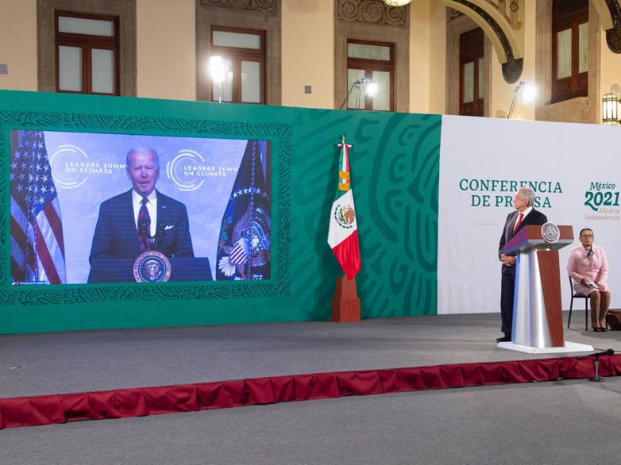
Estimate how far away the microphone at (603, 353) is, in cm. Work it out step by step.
Opposite edges: (589, 355), (614, 351)
Actual size across the view ≈ 18.3 cm
Size in pixels = √((614 - 589)² + (355 - 351)²) = 25 px
Focal length ≈ 790 px
Distance = focal length × actual size / size in pixels = 790 × 18.3 / 25 = 578.3 cm
